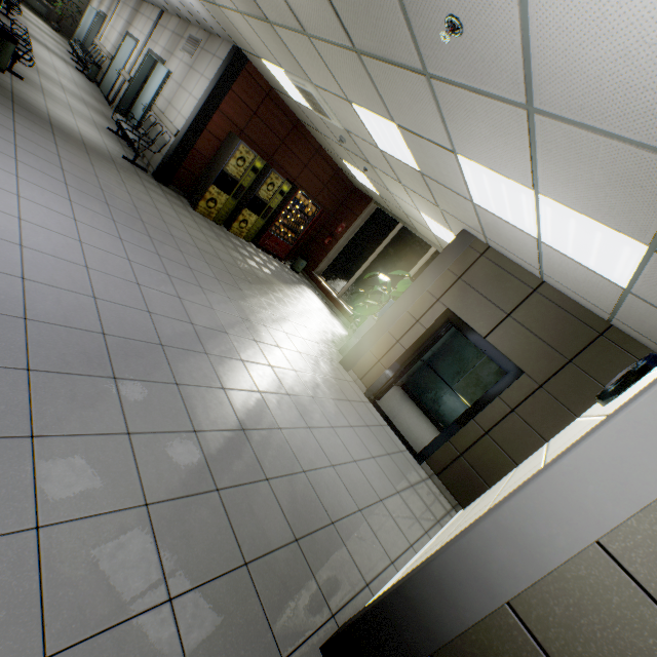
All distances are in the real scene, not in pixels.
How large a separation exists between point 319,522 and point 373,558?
600 millimetres

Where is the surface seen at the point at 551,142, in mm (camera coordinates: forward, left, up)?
(2314, -1573, 1313)

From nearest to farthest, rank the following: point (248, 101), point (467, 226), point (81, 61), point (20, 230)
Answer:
1. point (20, 230)
2. point (467, 226)
3. point (248, 101)
4. point (81, 61)

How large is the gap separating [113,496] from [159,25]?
13556 millimetres

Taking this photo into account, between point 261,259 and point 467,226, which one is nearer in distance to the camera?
point 467,226

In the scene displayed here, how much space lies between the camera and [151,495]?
196cm

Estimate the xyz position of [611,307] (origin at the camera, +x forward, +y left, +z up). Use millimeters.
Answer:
(3883, -3343, 249)

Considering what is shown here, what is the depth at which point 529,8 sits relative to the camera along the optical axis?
1646 mm

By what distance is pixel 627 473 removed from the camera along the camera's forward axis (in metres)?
1.40

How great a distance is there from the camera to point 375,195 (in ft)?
31.0

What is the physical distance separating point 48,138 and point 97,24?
52.3 ft

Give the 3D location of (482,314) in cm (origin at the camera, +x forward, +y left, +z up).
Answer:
(521, -245, 22)

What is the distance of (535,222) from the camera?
3.52 metres

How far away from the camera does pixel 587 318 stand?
176 inches

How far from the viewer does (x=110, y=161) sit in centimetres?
633

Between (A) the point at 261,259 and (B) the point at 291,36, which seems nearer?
(B) the point at 291,36

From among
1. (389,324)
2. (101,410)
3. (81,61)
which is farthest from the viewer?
(81,61)

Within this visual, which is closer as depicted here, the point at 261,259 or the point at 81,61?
the point at 261,259

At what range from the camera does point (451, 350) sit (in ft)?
25.7

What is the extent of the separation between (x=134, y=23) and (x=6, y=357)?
1515 centimetres

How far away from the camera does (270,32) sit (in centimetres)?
466

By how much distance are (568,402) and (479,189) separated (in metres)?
3.02

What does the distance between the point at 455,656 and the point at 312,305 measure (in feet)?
24.5
